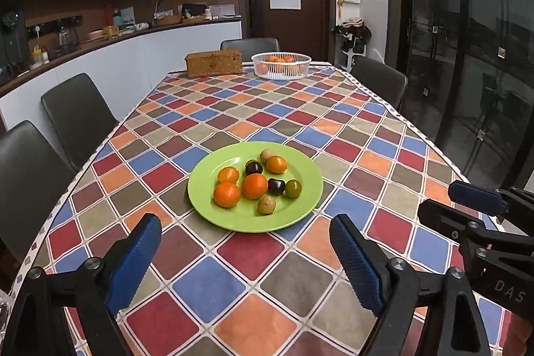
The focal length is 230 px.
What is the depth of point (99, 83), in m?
1.175
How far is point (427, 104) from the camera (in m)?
1.370
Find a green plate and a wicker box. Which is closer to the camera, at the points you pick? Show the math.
Green plate: at (242, 217), depth ≈ 32.1 cm
Wicker box: at (219, 62), depth ≈ 97.7 cm
Comparison: 32.1 < 97.7
Answer: green plate
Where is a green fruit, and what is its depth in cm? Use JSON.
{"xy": [293, 187], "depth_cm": 34.5}
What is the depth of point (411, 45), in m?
1.406
